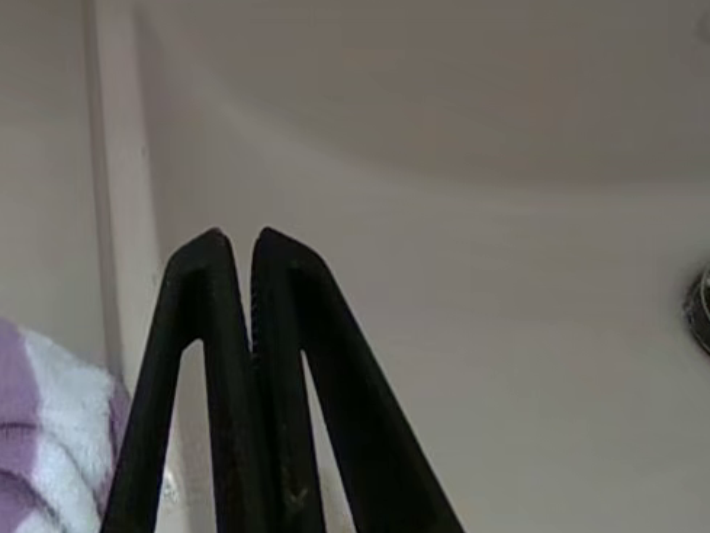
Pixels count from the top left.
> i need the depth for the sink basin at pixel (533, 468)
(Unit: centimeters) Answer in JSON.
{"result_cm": 40.8}
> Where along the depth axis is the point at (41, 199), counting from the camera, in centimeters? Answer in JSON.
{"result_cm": 37.8}
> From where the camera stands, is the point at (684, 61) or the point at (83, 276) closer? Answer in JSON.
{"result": "point at (83, 276)"}
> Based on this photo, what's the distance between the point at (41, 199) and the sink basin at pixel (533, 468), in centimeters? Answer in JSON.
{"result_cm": 23.2}
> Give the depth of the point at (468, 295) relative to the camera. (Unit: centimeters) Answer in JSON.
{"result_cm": 44.8}
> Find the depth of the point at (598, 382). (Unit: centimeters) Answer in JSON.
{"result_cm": 43.7}
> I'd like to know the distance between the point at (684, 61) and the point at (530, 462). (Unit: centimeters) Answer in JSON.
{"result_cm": 21.0}
